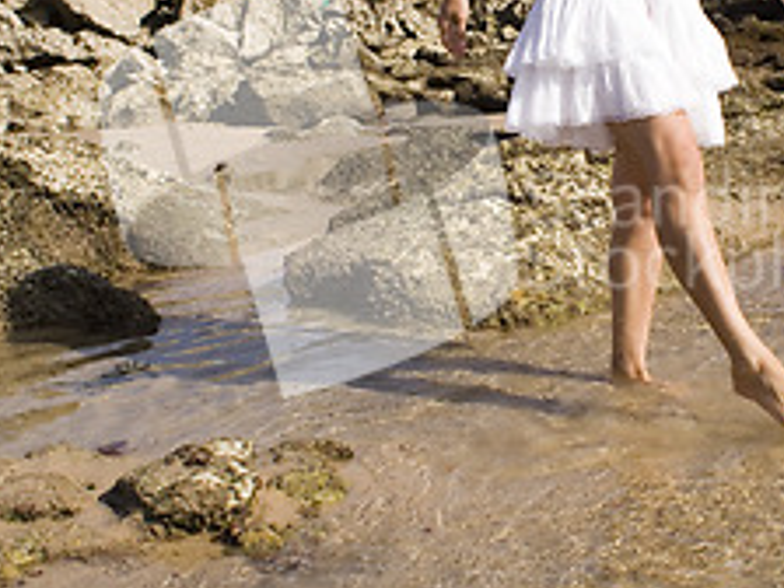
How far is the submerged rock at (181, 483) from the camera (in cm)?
277.7
